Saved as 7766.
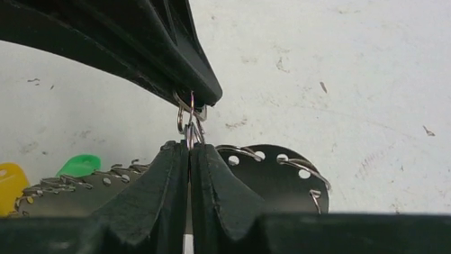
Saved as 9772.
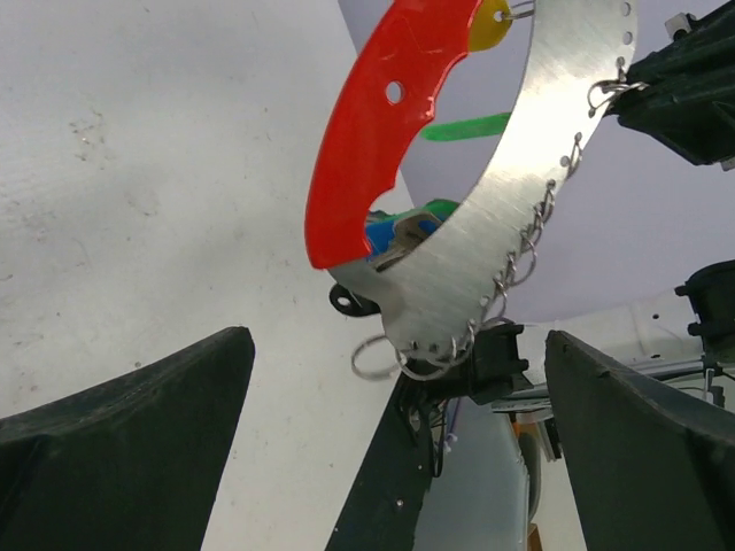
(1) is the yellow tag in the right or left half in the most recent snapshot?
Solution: Right
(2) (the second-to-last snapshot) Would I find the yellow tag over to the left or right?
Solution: Left
